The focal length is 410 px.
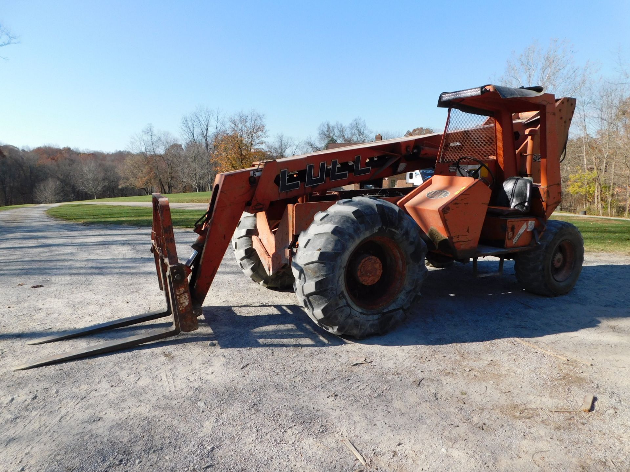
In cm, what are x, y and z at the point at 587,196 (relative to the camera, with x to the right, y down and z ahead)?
(2663, -387, 4012)

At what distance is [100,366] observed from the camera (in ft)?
12.1

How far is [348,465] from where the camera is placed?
2.46 metres

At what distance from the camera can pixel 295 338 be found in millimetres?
4309

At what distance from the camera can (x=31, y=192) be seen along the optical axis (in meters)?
71.3

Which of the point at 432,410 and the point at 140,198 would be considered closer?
the point at 432,410

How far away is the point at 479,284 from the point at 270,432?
15.7 ft

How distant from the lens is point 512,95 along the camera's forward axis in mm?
4961

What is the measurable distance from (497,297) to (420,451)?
12.5ft

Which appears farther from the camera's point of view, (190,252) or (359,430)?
(190,252)

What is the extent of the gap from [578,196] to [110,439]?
48.4m

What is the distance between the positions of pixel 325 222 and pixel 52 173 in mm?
83348

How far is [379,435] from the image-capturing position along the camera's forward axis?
108 inches

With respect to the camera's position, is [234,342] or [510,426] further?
[234,342]

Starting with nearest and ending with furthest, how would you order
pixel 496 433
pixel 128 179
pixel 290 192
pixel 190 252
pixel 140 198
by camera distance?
pixel 496 433 → pixel 290 192 → pixel 190 252 → pixel 140 198 → pixel 128 179

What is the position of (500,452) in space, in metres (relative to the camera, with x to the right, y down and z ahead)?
(1.17, 1.36, 2.58)

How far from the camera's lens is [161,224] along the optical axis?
4270 mm

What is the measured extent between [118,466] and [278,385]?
1279 millimetres

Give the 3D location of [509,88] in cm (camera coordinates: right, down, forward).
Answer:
(236, -180, 500)

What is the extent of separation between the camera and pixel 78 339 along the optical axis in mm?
4301

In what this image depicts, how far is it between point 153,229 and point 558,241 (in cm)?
547

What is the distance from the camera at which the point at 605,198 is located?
125 ft

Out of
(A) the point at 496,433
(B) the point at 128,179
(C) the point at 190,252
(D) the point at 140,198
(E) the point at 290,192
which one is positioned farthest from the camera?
(B) the point at 128,179
